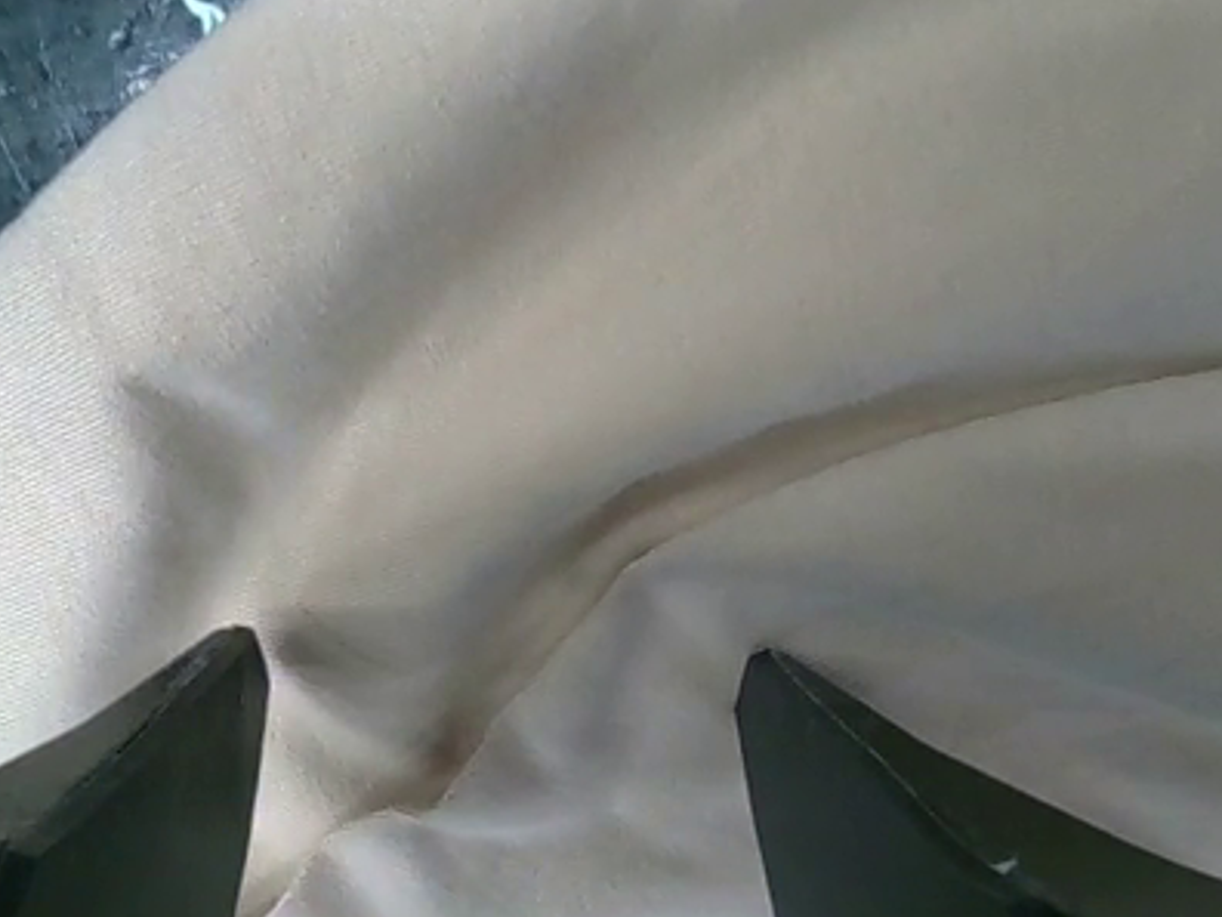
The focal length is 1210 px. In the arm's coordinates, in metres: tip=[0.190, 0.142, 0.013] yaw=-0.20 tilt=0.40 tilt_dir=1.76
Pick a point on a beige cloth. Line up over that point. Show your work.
Beige cloth: pixel (874, 220)
Going straight down, the gripper lands at: (492, 673)
Error right in the image ≈ 0.038 m
Error up in the image ≈ 0.057 m
Image right, in the arm's axes = (cos(yaw), sin(yaw)) = (cos(-0.20), sin(-0.20)) = (0.980, -0.199)
Image up, in the arm's axes = (-sin(yaw), cos(yaw)) = (0.199, 0.980)
Move = error right × image right + error up × image up = 0.038 × (0.980, -0.199) + 0.057 × (0.199, 0.980) = (0.049, 0.048) m
Goal = tip + move = (0.190, 0.142) + (0.049, 0.048) = (0.239, 0.190) m
Length of the move = √(0.049² + 0.048²) = 0.069 m
Lined up already (within 0.02 m)? 0.069 ≥ 0.02, so no
